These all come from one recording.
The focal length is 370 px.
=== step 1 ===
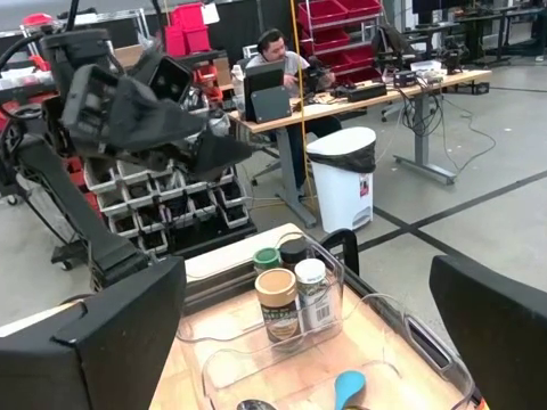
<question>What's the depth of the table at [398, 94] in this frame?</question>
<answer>About 2.41m.</answer>
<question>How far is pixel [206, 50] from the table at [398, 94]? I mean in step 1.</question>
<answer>About 1.25m.</answer>
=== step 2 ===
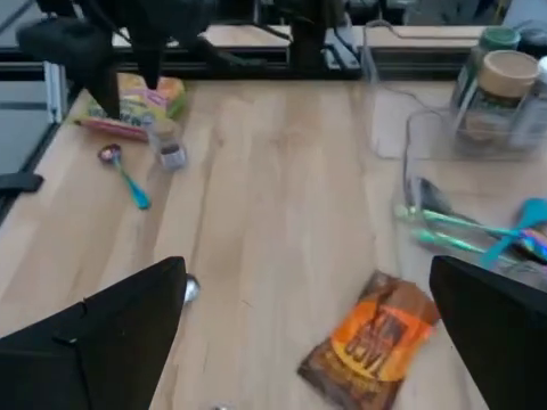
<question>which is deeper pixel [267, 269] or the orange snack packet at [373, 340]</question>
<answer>Pixel [267, 269].</answer>
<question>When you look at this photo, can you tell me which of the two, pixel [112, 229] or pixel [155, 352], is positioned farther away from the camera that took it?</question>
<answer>Pixel [112, 229].</answer>
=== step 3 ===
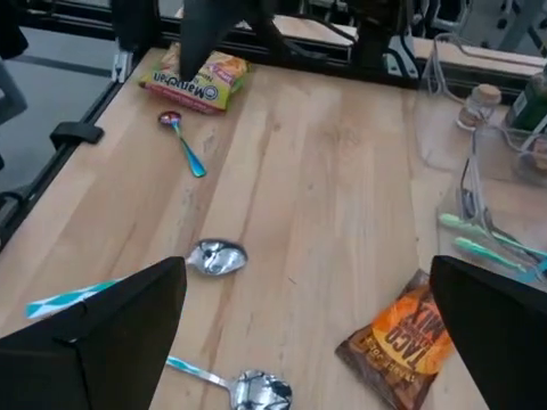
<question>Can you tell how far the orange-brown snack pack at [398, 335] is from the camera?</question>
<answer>About 0.32m.</answer>
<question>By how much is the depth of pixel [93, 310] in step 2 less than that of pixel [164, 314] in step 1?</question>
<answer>0.02m.</answer>
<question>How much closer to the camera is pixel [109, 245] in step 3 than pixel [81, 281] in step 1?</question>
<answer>1.91m.</answer>
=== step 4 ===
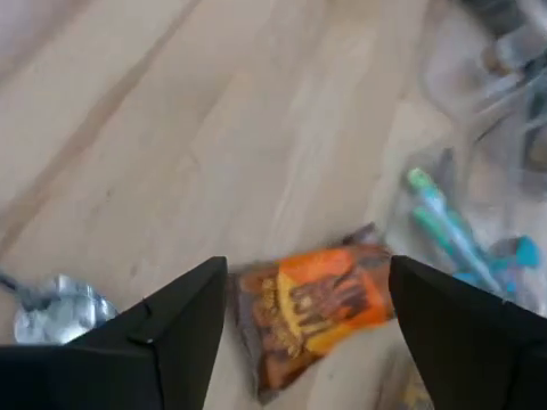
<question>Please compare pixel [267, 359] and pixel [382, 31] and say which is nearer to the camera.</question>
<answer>Pixel [267, 359].</answer>
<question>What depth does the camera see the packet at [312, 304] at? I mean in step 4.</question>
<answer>About 0.22m.</answer>
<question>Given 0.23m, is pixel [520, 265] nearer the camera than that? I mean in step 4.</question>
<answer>No.</answer>
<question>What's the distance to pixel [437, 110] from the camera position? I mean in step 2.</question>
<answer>About 0.54m.</answer>
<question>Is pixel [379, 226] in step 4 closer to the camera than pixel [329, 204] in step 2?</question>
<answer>Yes.</answer>
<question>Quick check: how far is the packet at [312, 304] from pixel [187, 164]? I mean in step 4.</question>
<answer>About 0.11m.</answer>
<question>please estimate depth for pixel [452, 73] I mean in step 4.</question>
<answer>About 0.40m.</answer>
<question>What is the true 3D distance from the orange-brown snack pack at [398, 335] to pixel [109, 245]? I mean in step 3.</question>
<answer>About 0.29m.</answer>
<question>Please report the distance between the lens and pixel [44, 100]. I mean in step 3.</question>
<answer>About 1.76m.</answer>
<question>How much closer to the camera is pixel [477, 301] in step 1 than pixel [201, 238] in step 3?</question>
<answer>0.30m.</answer>
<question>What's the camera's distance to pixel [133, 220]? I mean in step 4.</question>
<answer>About 0.20m.</answer>
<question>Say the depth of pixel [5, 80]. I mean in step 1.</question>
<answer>About 2.09m.</answer>
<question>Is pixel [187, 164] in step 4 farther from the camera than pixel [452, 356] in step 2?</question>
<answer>No.</answer>
